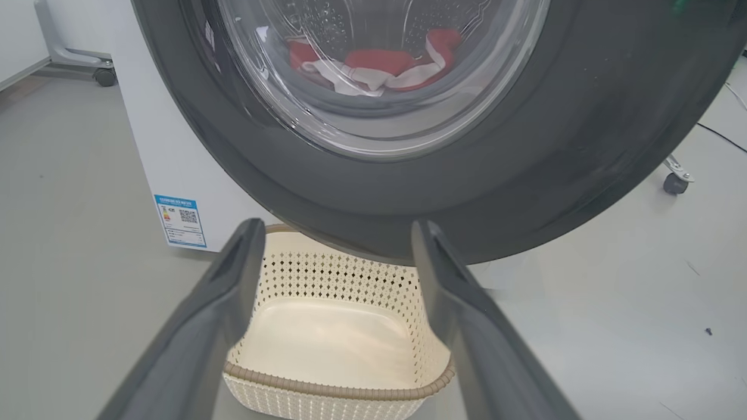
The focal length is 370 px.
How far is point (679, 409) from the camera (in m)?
0.50
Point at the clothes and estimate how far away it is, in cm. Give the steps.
Location: (384, 62)
Endpoints: (297, 69), (454, 59)
Size in the image = √((454 − 297)² + (69 − 59)²) = 157 px
Physical size ≈ 18.5 cm
Distance = focal length × physical size / size in the image = 370 × 18.5 / 157 = 43.6 cm
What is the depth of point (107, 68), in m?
1.08
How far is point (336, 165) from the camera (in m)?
0.43
